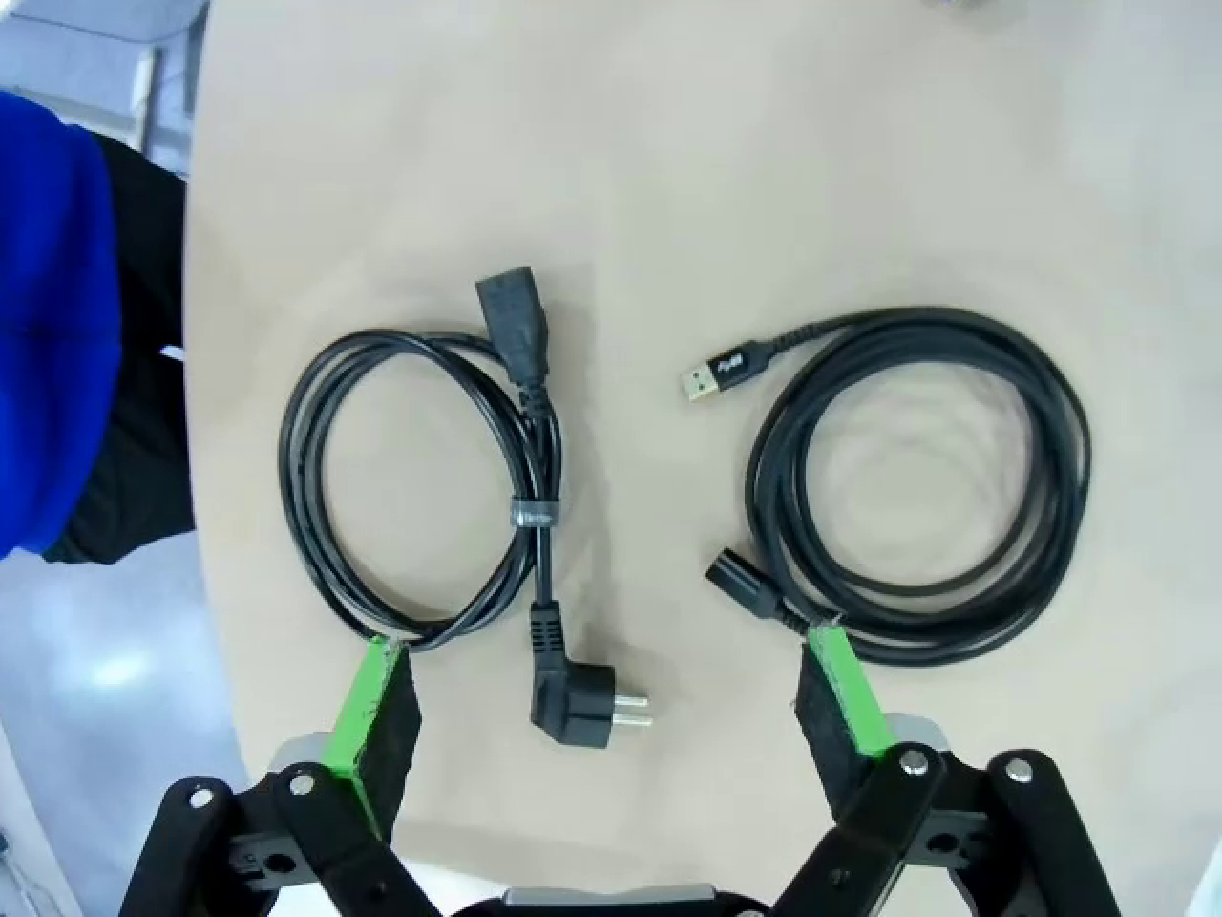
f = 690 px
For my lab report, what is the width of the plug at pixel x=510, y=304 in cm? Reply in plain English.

I'd say 2.3 cm.

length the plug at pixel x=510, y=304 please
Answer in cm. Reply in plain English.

Approximately 4.7 cm.

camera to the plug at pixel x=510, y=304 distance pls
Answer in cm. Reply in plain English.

Close to 26.3 cm.

